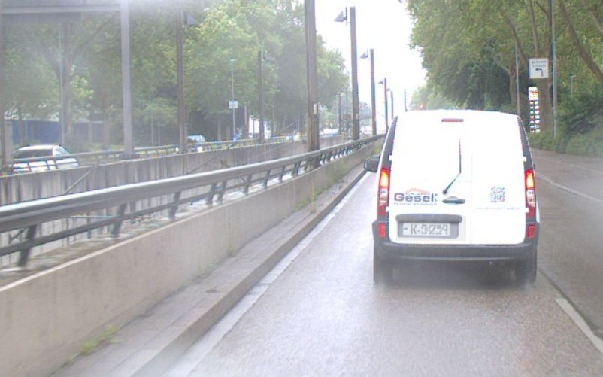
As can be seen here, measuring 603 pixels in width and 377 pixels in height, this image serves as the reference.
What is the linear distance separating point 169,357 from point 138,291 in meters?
1.26

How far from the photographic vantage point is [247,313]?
1114cm

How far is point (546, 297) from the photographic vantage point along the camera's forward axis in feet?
38.6

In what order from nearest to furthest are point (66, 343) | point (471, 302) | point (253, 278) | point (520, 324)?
1. point (66, 343)
2. point (520, 324)
3. point (471, 302)
4. point (253, 278)

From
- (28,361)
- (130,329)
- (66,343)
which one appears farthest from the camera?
(130,329)

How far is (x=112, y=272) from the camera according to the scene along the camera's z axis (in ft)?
28.7

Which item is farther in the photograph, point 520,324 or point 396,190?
point 396,190

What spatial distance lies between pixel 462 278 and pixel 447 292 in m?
0.27

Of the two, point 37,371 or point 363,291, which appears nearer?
point 37,371

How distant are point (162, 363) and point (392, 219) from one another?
440cm

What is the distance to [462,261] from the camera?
38.8ft

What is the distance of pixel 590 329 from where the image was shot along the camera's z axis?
9.90 metres

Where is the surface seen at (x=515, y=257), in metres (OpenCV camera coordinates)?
(2.10, 0.66, 11.85)

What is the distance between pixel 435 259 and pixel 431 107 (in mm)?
1420

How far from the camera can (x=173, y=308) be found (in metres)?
10.5

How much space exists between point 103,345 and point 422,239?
4469 mm

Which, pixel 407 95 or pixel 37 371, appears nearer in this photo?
pixel 37 371

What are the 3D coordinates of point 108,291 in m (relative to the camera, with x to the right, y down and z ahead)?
(-1.29, 0.66, 8.52)

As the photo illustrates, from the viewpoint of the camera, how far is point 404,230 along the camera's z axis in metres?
11.9

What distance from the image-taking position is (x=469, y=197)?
11858 mm

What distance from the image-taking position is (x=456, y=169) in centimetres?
1185

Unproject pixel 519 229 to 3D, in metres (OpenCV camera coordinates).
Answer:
(2.15, 0.38, 11.85)

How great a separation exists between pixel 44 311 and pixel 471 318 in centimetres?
561
